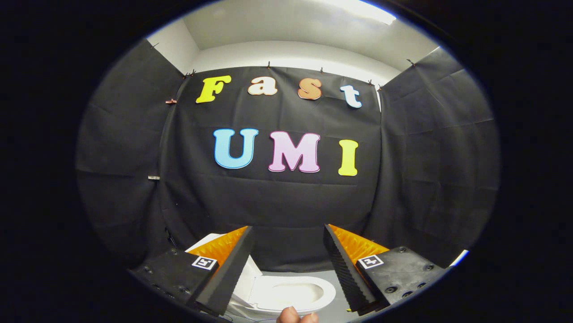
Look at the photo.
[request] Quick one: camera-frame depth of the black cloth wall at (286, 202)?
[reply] Around 93.3 cm
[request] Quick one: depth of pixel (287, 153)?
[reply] Around 96.2 cm
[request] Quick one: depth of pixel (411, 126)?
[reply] Around 75.6 cm
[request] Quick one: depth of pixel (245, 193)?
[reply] Around 90.4 cm
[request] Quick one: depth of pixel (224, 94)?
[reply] Around 94.8 cm
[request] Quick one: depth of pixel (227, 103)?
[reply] Around 94.6 cm
